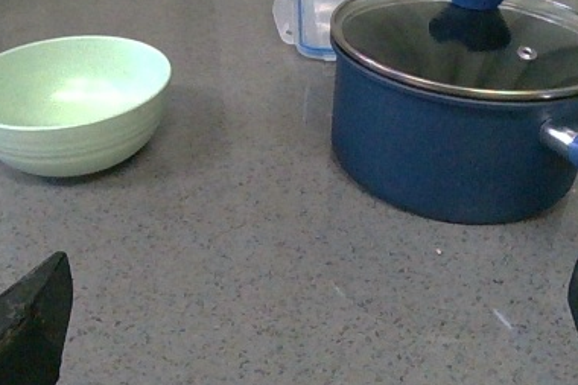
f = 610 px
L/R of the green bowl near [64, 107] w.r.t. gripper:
Left.
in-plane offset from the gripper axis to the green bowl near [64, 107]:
Left by 6 in, down by 5 in.
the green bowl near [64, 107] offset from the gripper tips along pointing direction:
12 in.
